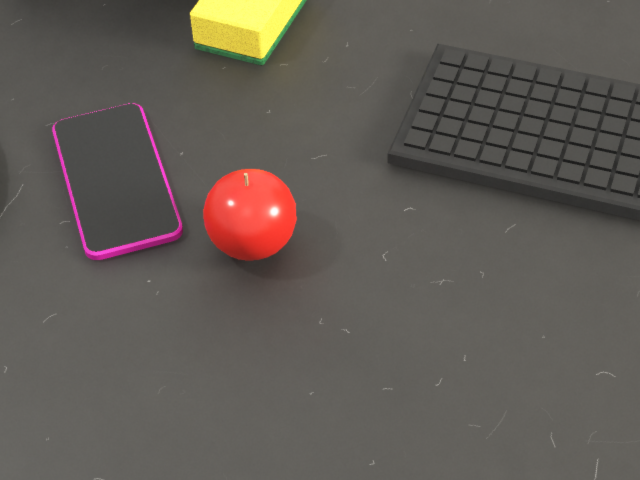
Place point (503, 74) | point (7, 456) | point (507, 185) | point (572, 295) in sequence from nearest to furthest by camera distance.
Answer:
point (7, 456), point (572, 295), point (507, 185), point (503, 74)

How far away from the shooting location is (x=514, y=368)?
32.94 inches

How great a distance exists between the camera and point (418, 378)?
0.834 metres

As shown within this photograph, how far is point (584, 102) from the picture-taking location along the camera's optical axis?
0.975 metres

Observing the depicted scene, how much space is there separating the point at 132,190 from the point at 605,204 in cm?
33.8

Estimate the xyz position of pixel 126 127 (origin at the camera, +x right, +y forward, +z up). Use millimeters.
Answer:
(-147, 987, 85)

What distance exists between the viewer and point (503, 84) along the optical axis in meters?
0.992

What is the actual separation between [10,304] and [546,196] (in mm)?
382

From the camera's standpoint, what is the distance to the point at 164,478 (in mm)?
791

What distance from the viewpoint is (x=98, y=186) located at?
0.946 meters

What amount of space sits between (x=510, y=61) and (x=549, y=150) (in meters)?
0.104

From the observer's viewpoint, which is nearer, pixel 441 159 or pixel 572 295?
pixel 572 295

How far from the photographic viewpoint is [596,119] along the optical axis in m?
0.963

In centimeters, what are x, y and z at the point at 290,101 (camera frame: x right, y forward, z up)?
(-2.3, 101.2, 10.8)

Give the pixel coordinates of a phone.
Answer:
[116,182]

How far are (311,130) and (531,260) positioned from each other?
0.203m

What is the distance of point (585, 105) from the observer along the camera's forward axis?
973 mm

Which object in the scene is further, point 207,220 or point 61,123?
point 61,123
